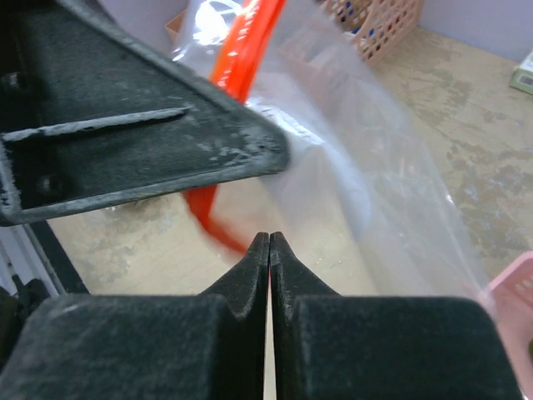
the pink basket located at (511, 287) separation from fingertips = 32.9cm
